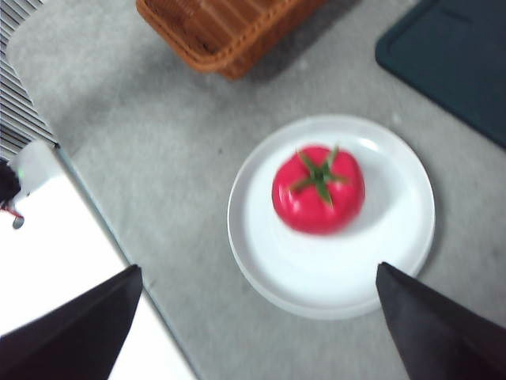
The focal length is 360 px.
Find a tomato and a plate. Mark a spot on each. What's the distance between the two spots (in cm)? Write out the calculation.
Tomato: pixel (319, 188), depth: about 29.8 cm
Plate: pixel (319, 277), depth: about 32.1 cm
Difference in the image plane: about 8.1 cm
Depth difference = 32.1 - 29.8 = 2.3 cm
Total distance = sqrt(difference in the image plane^2 + depth difference^2) = sqrt(8.1^2 + 2.3^2) = 8.4 cm
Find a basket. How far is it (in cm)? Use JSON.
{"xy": [222, 36], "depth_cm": 46.1}
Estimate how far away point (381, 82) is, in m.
0.37
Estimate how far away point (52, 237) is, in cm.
43.8
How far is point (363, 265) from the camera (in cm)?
31.3
